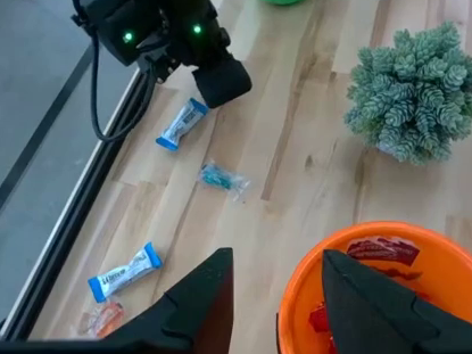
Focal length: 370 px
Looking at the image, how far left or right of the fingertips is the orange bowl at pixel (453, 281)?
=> Lining my fingers up with the orange bowl at pixel (453, 281) takes a sideways move of 6.3 inches right.
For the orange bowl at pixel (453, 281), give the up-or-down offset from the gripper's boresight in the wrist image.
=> Aligning the fingers with the orange bowl at pixel (453, 281), as seen in the wrist camera, takes a vertical move of 4.3 inches down.
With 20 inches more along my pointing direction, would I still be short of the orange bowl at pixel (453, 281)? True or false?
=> false
